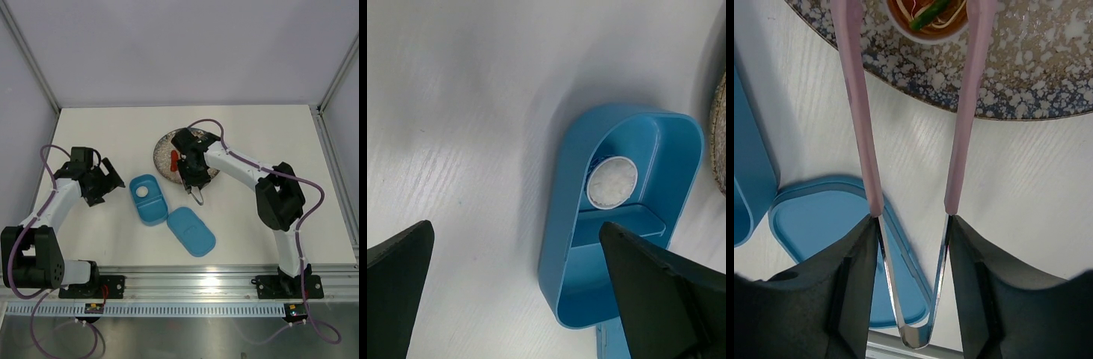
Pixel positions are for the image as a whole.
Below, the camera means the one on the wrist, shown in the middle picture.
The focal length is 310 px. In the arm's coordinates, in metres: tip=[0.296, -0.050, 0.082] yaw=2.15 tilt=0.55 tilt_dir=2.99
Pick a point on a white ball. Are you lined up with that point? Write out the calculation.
White ball: at (610, 182)
Going straight down, the gripper lands at: (480, 174)
Gap right in the image ≈ 0.087 m
Gap up in the image ≈ -0.008 m
Image right, in the arm's axes = (cos(yaw), sin(yaw)) = (cos(2.15), sin(2.15)) = (-0.547, 0.837)
Image up, in the arm's axes = (-sin(yaw), cos(yaw)) = (-0.837, -0.547)
Move = gap right × image right + gap up × image up = 0.087 × (-0.547, 0.837) + (-0.008) × (-0.837, -0.547) = (-0.041, 0.077) m
Goal = tip + move = (0.296, -0.050) + (-0.041, 0.077) = (0.255, 0.027) m
Distance to move = √((-0.041)² + 0.077²) = 0.087 m
Lined up (within 0.02 m)? 0.087 ≥ 0.02, so no
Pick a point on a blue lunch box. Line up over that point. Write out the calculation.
Blue lunch box: at (552, 235)
Going straight down, the gripper lands at: (480, 174)
Gap right in the image ≈ 0.049 m
Gap up in the image ≈ -0.053 m
Image right, in the arm's axes = (cos(yaw), sin(yaw)) = (cos(2.15), sin(2.15)) = (-0.547, 0.837)
Image up, in the arm's axes = (-sin(yaw), cos(yaw)) = (-0.837, -0.547)
Move = gap right × image right + gap up × image up = 0.049 × (-0.547, 0.837) + (-0.053) × (-0.837, -0.547) = (0.018, 0.070) m
Goal = tip + move = (0.296, -0.050) + (0.018, 0.070) = (0.314, 0.020) m
Distance to move = √(0.018² + 0.070²) = 0.072 m
Already lined up (within 0.02 m)? 0.072 ≥ 0.02, so no
